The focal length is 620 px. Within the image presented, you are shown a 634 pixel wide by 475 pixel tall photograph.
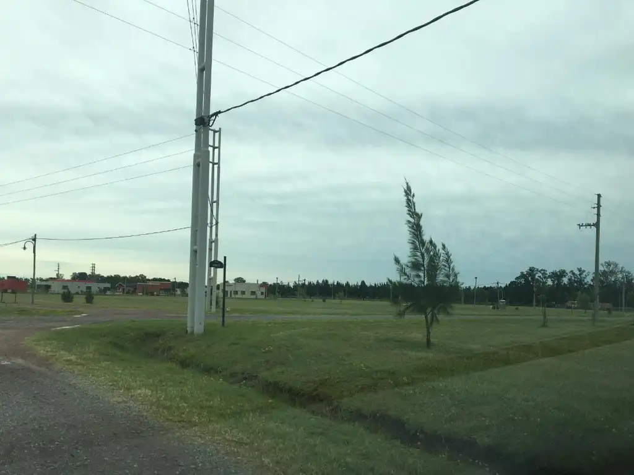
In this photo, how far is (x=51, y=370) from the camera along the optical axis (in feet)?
45.8

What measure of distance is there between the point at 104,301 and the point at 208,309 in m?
32.7

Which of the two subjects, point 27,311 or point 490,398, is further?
point 27,311

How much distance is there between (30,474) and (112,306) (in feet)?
154

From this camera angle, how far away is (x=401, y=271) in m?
17.1

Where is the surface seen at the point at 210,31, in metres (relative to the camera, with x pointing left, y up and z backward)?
(3.67, 7.10, -21.41)

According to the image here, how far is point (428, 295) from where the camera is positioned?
55.2ft

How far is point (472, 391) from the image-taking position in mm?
9922

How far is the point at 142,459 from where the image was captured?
287 inches

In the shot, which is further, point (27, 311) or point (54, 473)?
point (27, 311)

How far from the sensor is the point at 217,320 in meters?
29.5

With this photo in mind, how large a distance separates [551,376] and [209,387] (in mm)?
6373

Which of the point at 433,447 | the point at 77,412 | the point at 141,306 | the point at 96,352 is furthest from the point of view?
the point at 141,306

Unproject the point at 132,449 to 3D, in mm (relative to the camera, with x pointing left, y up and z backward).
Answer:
(2283, -2619, -7691)

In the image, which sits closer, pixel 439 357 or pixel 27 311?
pixel 439 357

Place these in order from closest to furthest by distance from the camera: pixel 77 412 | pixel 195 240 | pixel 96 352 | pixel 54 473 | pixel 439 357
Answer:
pixel 54 473 → pixel 77 412 → pixel 439 357 → pixel 96 352 → pixel 195 240

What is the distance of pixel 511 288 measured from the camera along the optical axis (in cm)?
1786

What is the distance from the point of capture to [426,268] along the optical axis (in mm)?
16891

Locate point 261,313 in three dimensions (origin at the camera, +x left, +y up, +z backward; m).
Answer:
(3.51, -4.84, -39.41)

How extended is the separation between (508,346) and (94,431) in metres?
9.63

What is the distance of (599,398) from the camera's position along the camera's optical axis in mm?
9391

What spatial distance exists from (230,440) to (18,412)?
3.75 m

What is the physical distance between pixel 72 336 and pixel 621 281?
16.7 metres
